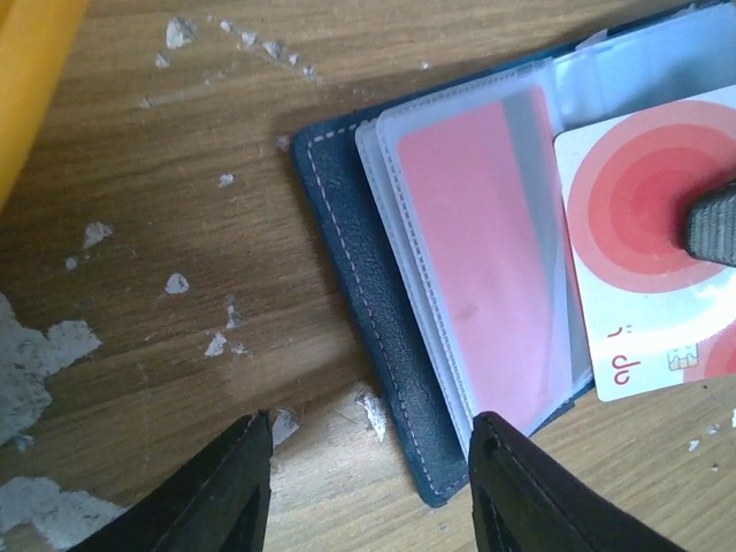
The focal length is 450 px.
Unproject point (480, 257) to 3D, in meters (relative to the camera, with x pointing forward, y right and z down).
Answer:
(0.112, 0.028, -0.006)

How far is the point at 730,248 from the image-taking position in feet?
0.40

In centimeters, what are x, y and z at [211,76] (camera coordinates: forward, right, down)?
(9.4, -3.2, -4.3)

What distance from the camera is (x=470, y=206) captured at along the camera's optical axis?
4.27 inches

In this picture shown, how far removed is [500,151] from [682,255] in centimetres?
6.6

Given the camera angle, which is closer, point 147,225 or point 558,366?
point 147,225

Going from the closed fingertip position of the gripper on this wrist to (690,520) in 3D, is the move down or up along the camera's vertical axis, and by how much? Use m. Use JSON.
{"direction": "down", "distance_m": 0.062}

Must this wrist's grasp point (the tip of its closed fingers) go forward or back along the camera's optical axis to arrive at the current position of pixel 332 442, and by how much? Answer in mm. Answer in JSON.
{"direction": "forward", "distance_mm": 19}

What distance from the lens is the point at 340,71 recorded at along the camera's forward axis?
0.10 meters

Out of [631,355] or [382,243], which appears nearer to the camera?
[382,243]

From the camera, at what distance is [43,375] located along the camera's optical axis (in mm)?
88

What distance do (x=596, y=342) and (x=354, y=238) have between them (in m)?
0.08

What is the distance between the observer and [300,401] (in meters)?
0.11

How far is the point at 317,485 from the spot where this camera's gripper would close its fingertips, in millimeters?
29

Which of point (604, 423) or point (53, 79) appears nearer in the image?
point (53, 79)

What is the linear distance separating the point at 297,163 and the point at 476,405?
0.08 m

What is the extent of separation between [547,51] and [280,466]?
5.23 inches

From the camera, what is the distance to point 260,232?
0.10 m

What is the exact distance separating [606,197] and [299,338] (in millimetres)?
91

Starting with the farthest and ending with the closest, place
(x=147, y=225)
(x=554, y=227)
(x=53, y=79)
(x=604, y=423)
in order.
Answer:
(x=604, y=423)
(x=554, y=227)
(x=147, y=225)
(x=53, y=79)

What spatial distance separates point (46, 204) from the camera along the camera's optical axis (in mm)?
85

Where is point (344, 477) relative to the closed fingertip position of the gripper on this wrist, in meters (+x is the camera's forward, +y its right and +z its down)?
(0.021, -0.006, 0.017)

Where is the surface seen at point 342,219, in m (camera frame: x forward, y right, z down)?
(0.105, -0.006, -0.014)

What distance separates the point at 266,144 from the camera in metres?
0.10

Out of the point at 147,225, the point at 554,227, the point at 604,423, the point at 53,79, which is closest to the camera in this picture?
the point at 53,79

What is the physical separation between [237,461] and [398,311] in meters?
0.05

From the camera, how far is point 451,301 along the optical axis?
11.0cm
